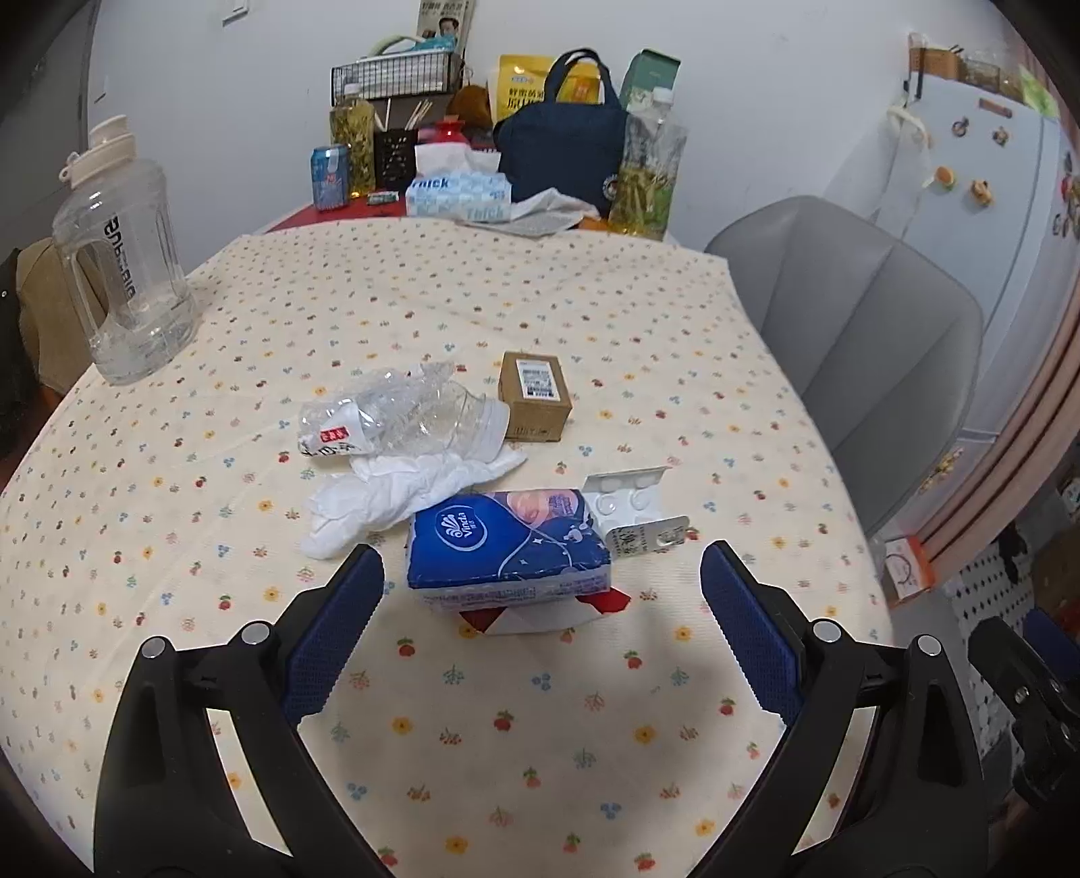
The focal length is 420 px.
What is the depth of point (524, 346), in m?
0.29
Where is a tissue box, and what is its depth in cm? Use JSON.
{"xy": [461, 194], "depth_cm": 45.9}
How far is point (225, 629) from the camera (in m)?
0.12
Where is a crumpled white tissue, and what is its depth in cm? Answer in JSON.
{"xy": [399, 492], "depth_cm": 15.3}
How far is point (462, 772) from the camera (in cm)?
10.6
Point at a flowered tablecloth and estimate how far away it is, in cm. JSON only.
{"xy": [607, 323], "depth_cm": 32.8}
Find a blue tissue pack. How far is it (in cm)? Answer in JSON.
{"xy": [507, 546], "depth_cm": 14.5}
